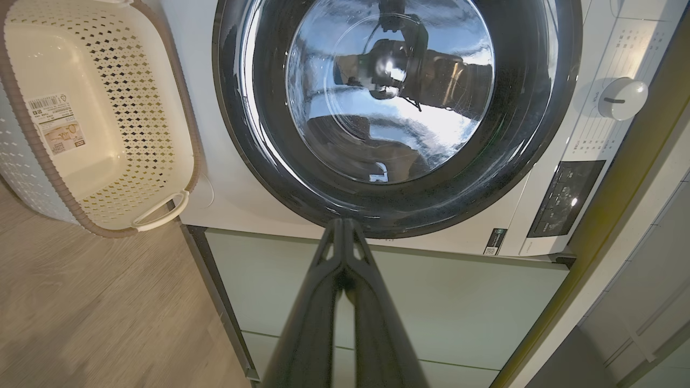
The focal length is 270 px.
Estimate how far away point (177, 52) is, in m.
0.40
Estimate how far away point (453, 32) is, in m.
0.34
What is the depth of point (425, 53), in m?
0.36
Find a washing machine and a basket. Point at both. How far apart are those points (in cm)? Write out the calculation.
Washing machine: at (425, 117), depth ≈ 40.5 cm
Basket: at (101, 149), depth ≈ 43.1 cm
Difference across the image ≈ 53.5 cm
Depth difference = 43.1 − 40.5 = 2.6 cm
Distance = √(difference across the image² + depth difference²) = √(53.5² + 2.6²) = 53.6 cm
